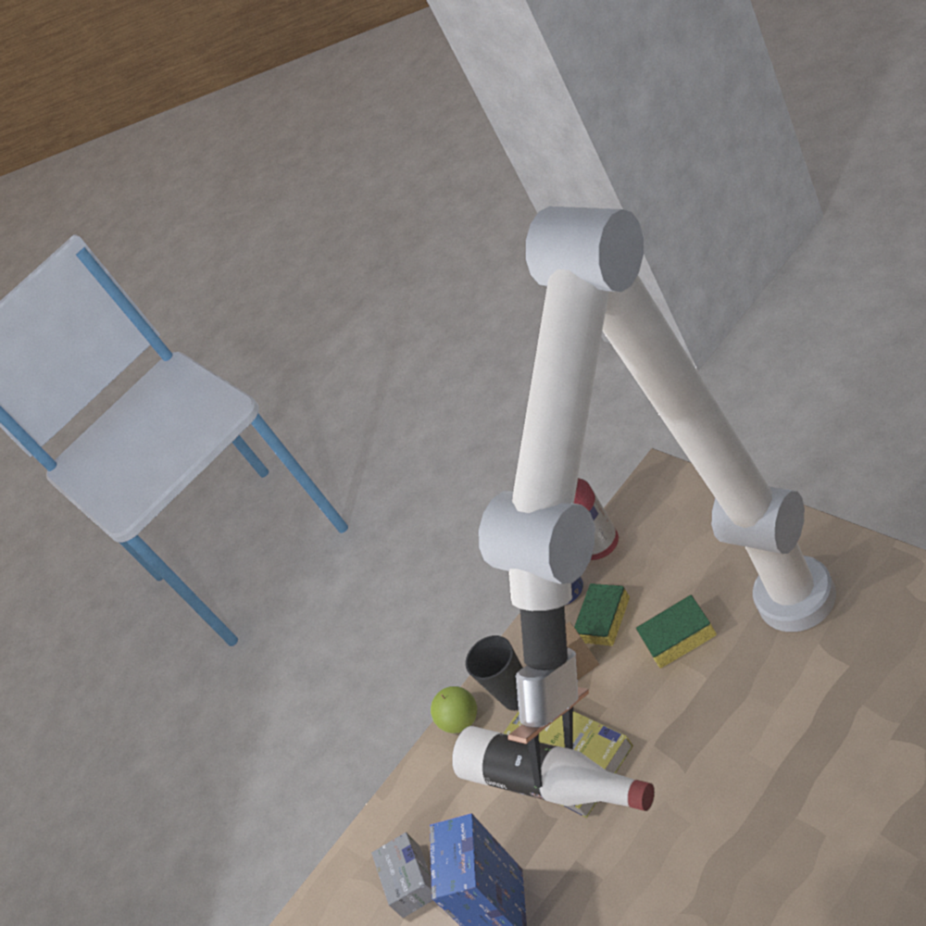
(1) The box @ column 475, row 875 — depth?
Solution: Along the camera's viewing axis, the box @ column 475, row 875 is 1.73 m out.
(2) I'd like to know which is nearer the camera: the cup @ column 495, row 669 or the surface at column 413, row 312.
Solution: Of the cup @ column 495, row 669 and the surface at column 413, row 312, the shallower in depth is the cup @ column 495, row 669.
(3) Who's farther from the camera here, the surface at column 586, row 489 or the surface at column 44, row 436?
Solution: When the surface at column 586, row 489 and the surface at column 44, row 436 are compared by camera distance, the farther is the surface at column 44, row 436.
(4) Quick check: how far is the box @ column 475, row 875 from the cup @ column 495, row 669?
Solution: The distance from the box @ column 475, row 875 to the cup @ column 495, row 669 is 0.40 m.
